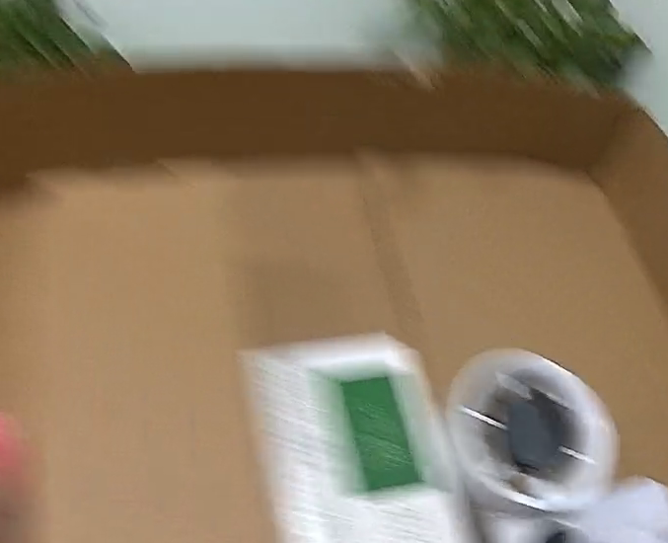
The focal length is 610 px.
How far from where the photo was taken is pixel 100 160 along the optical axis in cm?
28.0

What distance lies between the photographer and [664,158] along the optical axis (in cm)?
31.3

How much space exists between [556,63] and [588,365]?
0.794 metres

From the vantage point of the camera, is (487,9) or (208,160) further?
(487,9)

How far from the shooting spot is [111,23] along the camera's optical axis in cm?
99.7

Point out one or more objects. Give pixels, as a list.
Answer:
- box [119,366]

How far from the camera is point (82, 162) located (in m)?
0.278

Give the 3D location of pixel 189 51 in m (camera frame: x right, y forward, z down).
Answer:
(-0.272, 1.065, -0.419)

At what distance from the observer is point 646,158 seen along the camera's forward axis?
327mm

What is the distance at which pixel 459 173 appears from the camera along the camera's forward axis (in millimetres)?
341

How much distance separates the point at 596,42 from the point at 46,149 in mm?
894

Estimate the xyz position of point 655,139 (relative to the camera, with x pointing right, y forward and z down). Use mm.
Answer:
(184, 320, -88)

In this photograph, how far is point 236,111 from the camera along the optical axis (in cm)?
28.5

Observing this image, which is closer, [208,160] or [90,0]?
[208,160]

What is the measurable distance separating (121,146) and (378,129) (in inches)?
5.07

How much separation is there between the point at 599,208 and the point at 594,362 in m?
0.121

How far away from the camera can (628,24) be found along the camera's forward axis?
2.885 ft
